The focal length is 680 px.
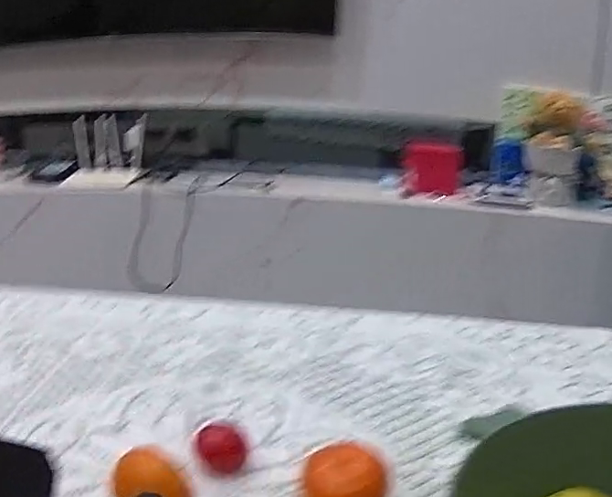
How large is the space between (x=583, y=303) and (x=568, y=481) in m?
1.46

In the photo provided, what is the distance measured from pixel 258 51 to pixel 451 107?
0.55 m

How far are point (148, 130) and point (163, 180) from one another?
0.719ft

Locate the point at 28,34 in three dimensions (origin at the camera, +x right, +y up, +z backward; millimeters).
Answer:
(-805, 632, -1803)

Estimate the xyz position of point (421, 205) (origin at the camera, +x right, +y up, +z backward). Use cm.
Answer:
(27.4, 10.6, -162.9)

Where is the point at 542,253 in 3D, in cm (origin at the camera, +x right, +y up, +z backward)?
(57.5, -0.5, -161.2)

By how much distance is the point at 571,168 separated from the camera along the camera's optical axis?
1705 mm

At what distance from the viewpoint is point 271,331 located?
1.907 feet

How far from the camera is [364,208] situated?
5.405 feet

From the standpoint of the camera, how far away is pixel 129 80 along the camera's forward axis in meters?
1.90

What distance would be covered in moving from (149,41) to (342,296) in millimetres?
905

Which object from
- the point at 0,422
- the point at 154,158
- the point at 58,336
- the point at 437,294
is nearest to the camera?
the point at 0,422

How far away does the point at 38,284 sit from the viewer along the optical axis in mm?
1802

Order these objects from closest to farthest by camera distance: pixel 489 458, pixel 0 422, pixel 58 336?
pixel 489 458
pixel 0 422
pixel 58 336

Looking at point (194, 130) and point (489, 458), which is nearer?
point (489, 458)

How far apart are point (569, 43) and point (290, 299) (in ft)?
3.36

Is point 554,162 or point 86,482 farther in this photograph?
point 554,162

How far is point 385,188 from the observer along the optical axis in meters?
1.76

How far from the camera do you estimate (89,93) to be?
1920 mm

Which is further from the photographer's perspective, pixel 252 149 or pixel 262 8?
pixel 252 149

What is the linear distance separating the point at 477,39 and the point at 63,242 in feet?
4.01

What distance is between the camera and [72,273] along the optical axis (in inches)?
69.93

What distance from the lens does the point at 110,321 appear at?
598 millimetres
